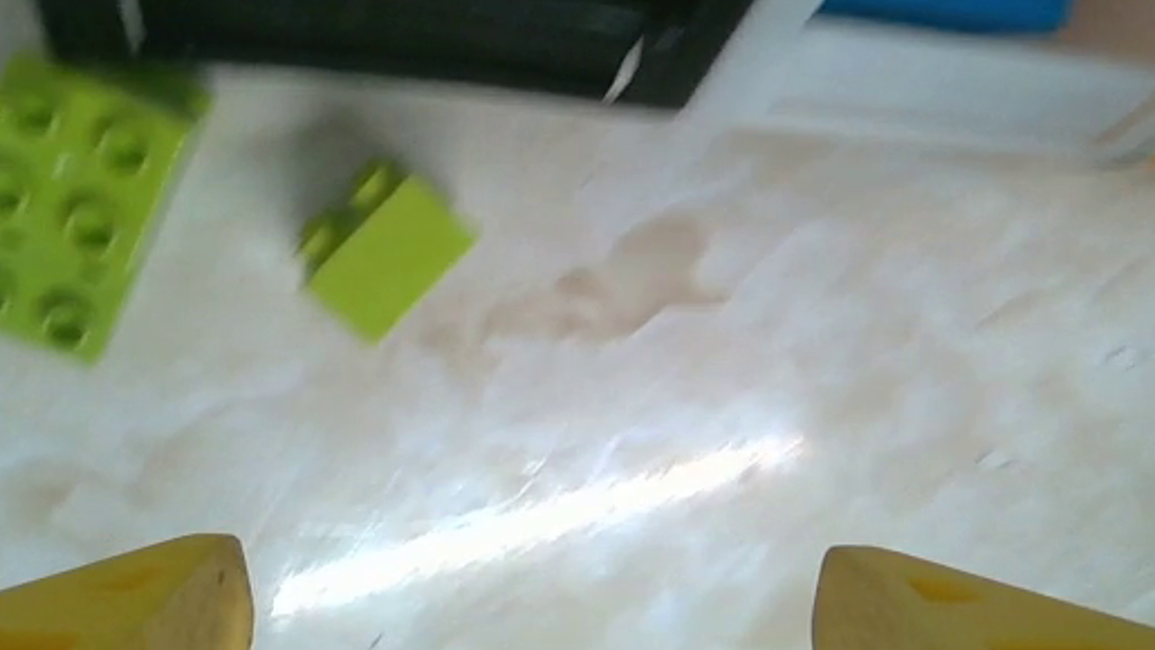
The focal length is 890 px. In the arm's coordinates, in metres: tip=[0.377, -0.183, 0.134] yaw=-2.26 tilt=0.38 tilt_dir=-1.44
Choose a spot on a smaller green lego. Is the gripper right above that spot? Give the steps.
Smaller green lego: at (389, 245)
Going straight down, the gripper lands at: (397, 318)
Gap right in the picture ≈ -0.005 m
Gap up in the picture ≈ 0.023 m
Picture right, in the arm's axes = (cos(yaw), sin(yaw)) = (cos(-2.26), sin(-2.26)) = (-0.636, -0.772)
Picture up, in the arm's axes = (-sin(yaw), cos(yaw)) = (0.772, -0.636)
Move = gap right × picture right + gap up × picture up = -0.005 × (-0.636, -0.772) + 0.023 × (0.772, -0.636) = (0.021, -0.011) m
Goal = tip + move = (0.377, -0.183) + (0.021, -0.011) = (0.398, -0.194) m
Distance to move = √(0.021² + (-0.011)²) = 0.024 m
Lined up (within 0.02 m)? 0.024 ≥ 0.02, so no
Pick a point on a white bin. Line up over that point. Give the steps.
White bin: at (947, 79)
Going straight down, the gripper lands at: (397, 318)
Gap right in the picture ≈ 0.111 m
Gap up in the picture ≈ 0.056 m
Picture right, in the arm's axes = (cos(yaw), sin(yaw)) = (cos(-2.26), sin(-2.26)) = (-0.636, -0.772)
Picture up, in the arm's axes = (-sin(yaw), cos(yaw)) = (0.772, -0.636)
Move = gap right × picture right + gap up × picture up = 0.111 × (-0.636, -0.772) + 0.056 × (0.772, -0.636) = (-0.027, -0.121) m
Goal = tip + move = (0.377, -0.183) + (-0.027, -0.121) = (0.350, -0.304) m
Distance to move = √((-0.027)² + (-0.121)²) = 0.124 m
Lined up before moving (within 0.02 m)? 0.124 ≥ 0.02, so no
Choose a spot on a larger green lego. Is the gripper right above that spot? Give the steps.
Larger green lego: at (61, 198)
Going straight down, the gripper lands at: (397, 318)
Gap right in the picture ≈ -0.064 m
Gap up in the picture ≈ 0.033 m
Picture right, in the arm's axes = (cos(yaw), sin(yaw)) = (cos(-2.26), sin(-2.26)) = (-0.636, -0.772)
Picture up, in the arm's axes = (-sin(yaw), cos(yaw)) = (0.772, -0.636)
Move = gap right × picture right + gap up × picture up = -0.064 × (-0.636, -0.772) + 0.033 × (0.772, -0.636) = (0.066, 0.028) m
Goal = tip + move = (0.377, -0.183) + (0.066, 0.028) = (0.443, -0.155) m
Distance to move = √(0.066² + 0.028²) = 0.072 m
Lined up (within 0.02 m)? 0.072 ≥ 0.02, so no
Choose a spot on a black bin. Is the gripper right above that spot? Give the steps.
Black bin: at (389, 21)
Going straight down, the gripper lands at: (397, 318)
Gap right in the picture ≈ -0.006 m
Gap up in the picture ≈ 0.065 m
Picture right, in the arm's axes = (cos(yaw), sin(yaw)) = (cos(-2.26), sin(-2.26)) = (-0.636, -0.772)
Picture up, in the arm's axes = (-sin(yaw), cos(yaw)) = (0.772, -0.636)
Move = gap right × picture right + gap up × picture up = -0.006 × (-0.636, -0.772) + 0.065 × (0.772, -0.636) = (0.054, -0.037) m
Goal = tip + move = (0.377, -0.183) + (0.054, -0.037) = (0.431, -0.220) m
Distance to move = √(0.054² + (-0.037)²) = 0.065 m
Lined up (within 0.02 m)? 0.065 ≥ 0.02, so no
